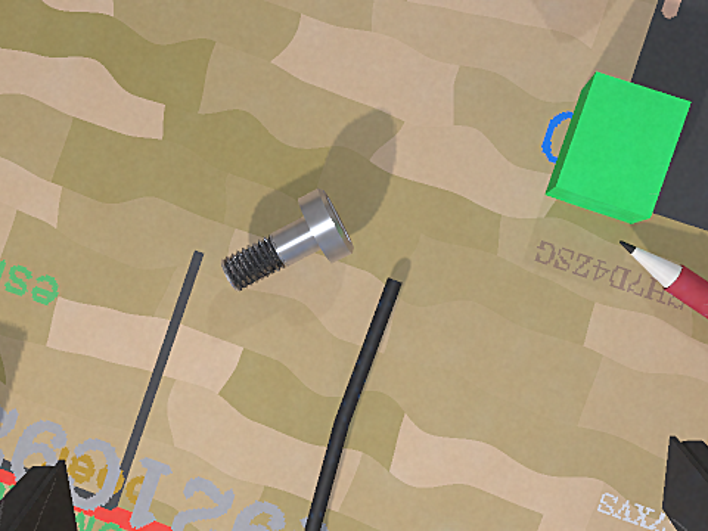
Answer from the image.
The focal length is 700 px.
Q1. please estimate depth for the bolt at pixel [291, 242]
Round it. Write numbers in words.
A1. twenty-one centimetres

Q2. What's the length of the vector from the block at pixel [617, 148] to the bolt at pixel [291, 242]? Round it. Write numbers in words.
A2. ten centimetres

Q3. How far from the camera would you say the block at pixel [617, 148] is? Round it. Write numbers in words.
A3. twenty centimetres

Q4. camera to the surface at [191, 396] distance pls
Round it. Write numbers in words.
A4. twenty-three centimetres

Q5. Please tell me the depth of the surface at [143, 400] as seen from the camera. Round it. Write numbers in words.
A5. twenty-three centimetres

